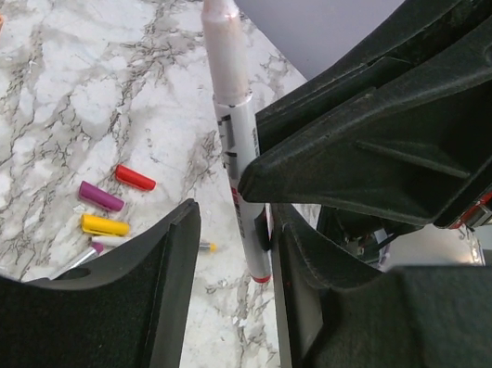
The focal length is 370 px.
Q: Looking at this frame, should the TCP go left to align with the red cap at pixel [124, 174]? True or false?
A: true
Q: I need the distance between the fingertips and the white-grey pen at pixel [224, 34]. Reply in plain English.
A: Measured from the fingertips, the white-grey pen at pixel [224, 34] is 8.8 centimeters away.
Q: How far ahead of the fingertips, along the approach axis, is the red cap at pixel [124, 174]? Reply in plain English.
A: The approach depth from the fingertips to the red cap at pixel [124, 174] is about 13.5 centimeters.
